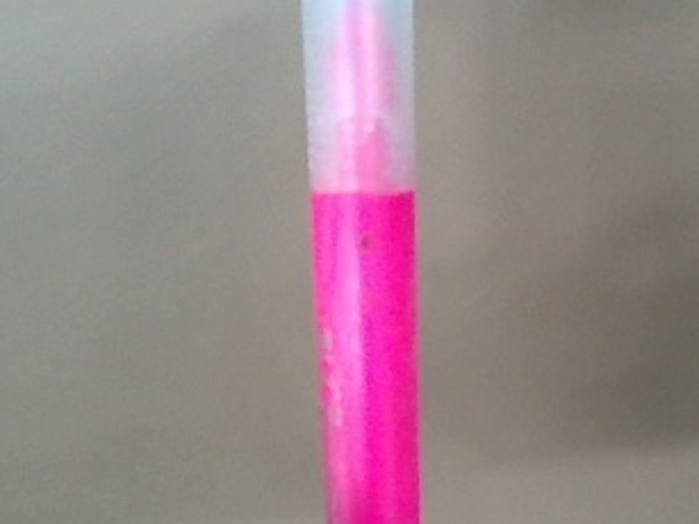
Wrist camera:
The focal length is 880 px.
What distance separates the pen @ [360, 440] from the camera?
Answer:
The pen @ [360, 440] appears at a camera distance of 0.128 m.
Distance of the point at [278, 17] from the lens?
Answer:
The point at [278, 17] sits 0.207 m from the camera.
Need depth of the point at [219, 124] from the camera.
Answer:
The camera is separated from the point at [219, 124] by 0.220 m.
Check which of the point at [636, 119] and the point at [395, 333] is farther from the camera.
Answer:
Measured from the camera, the farther of the point at [636, 119] and the point at [395, 333] is the point at [636, 119].
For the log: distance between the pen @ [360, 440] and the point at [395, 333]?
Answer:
The estimated distance from the point at [395, 333] to the pen @ [360, 440] is 0.017 m.
